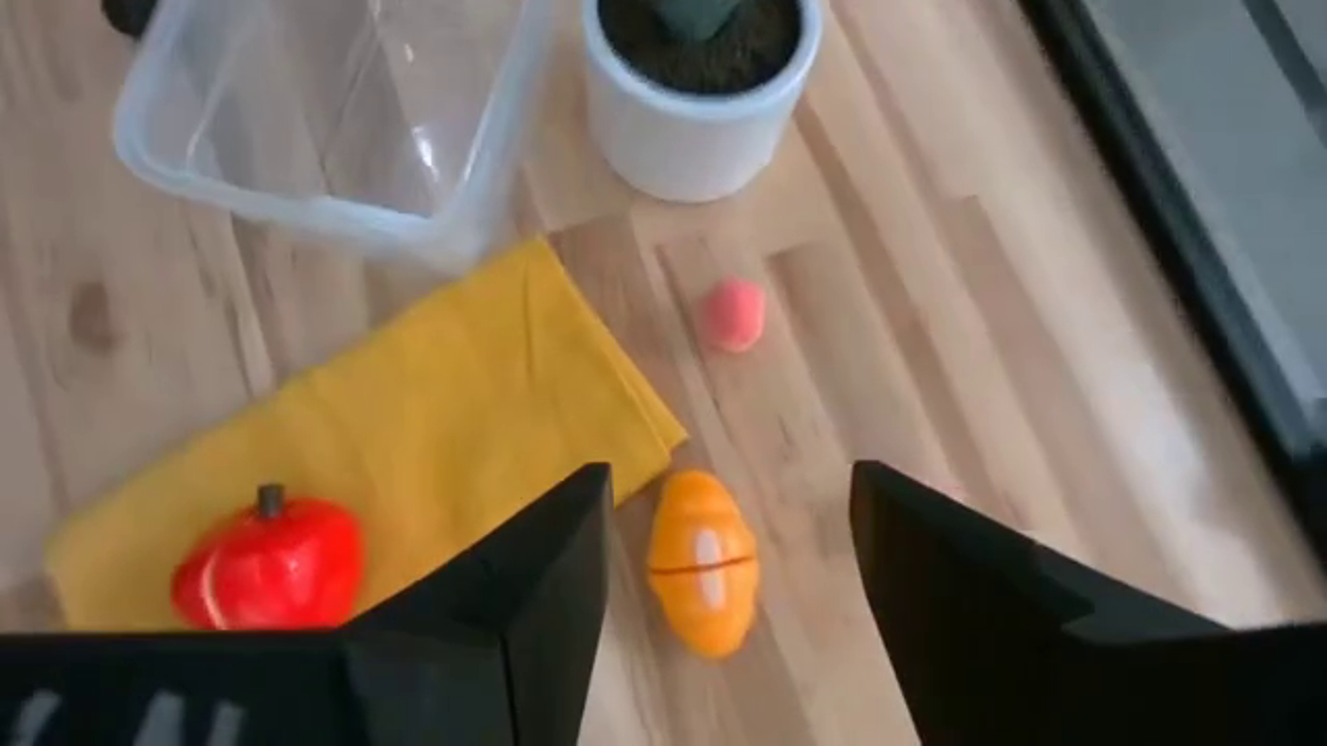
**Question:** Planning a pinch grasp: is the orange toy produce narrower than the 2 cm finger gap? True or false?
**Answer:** False

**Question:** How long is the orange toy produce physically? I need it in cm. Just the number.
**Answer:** 7.2

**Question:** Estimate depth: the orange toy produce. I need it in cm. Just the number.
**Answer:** 26.0

